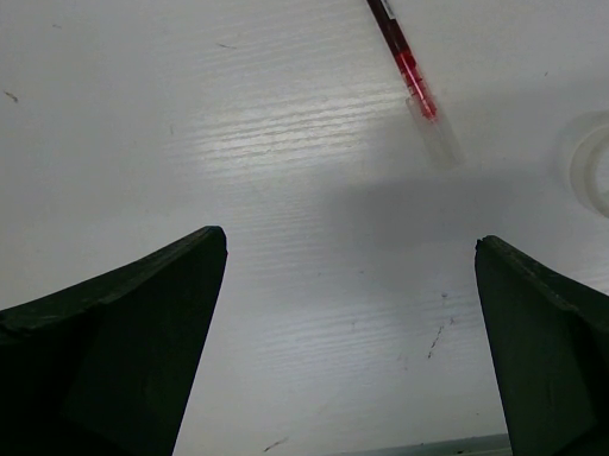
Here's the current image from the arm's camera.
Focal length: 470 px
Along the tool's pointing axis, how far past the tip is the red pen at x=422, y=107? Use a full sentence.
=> In the pointing direction, the distance still to close between the jaws and the red pen at x=422, y=107 is 110 millimetres.
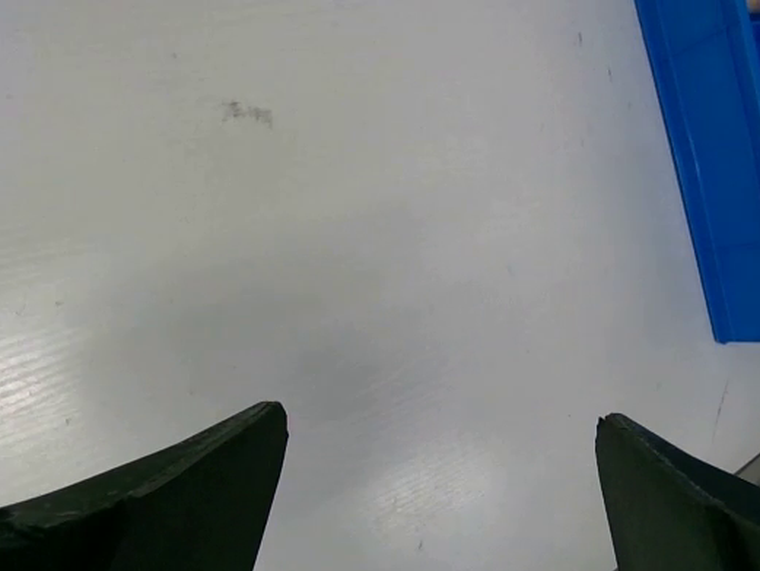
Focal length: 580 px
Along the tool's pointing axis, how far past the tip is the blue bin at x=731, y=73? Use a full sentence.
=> In the pointing direction, the distance still to close between the jaws and the blue bin at x=731, y=73 is 344 millimetres.
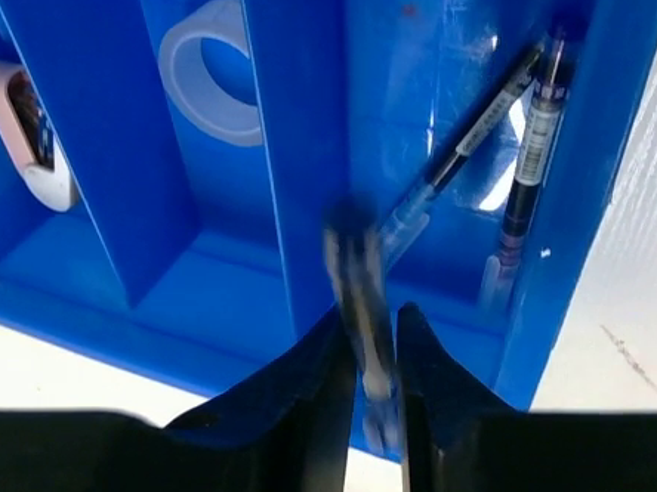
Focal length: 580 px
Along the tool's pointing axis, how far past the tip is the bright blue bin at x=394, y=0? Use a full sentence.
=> In the pointing direction, the distance still to close between the jaws and the bright blue bin at x=394, y=0 is 96 millimetres.
